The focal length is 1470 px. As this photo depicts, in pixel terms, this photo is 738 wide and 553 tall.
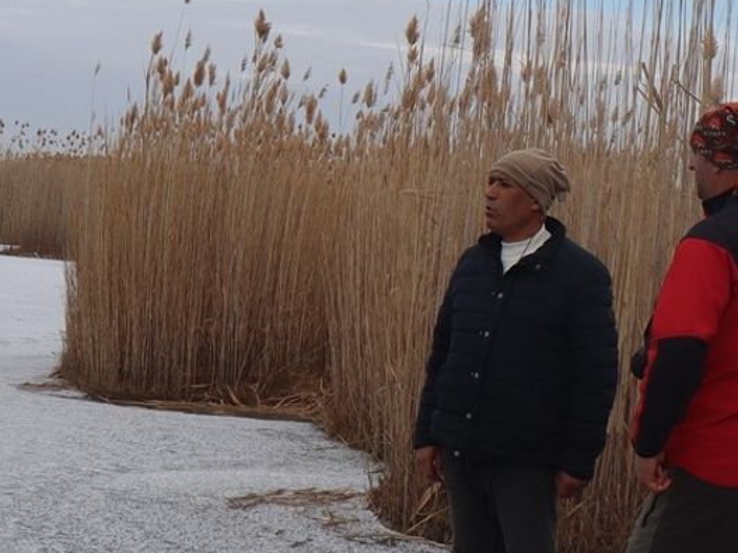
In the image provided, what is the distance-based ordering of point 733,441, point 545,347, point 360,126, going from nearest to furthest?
point 733,441 < point 545,347 < point 360,126

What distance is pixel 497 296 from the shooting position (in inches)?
121

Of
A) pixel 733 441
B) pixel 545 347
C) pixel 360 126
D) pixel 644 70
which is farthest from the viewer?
pixel 360 126

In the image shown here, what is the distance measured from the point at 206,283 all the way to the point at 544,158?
451 centimetres

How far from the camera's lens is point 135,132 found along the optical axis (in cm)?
762

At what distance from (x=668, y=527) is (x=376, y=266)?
124 inches

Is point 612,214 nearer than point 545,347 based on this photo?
No

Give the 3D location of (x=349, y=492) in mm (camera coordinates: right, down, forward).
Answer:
(-66, 761, 5240)

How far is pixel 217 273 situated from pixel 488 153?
110 inches

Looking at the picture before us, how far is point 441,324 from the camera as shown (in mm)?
3267

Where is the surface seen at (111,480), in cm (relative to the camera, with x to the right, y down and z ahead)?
(-91, 73, 536)

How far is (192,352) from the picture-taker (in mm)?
7343

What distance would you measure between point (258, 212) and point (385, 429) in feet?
8.44

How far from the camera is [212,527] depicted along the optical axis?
473 cm

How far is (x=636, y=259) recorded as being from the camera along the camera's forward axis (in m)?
4.09

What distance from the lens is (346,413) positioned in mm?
6450

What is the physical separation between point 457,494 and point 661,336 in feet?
3.07

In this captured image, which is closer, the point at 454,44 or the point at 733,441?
the point at 733,441

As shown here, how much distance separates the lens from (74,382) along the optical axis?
25.2ft

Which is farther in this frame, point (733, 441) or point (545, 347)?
point (545, 347)

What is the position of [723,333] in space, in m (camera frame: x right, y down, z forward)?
(0.59, 0.10, 2.41)

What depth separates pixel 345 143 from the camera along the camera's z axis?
25.6 ft

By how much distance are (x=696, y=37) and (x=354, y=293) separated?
217cm
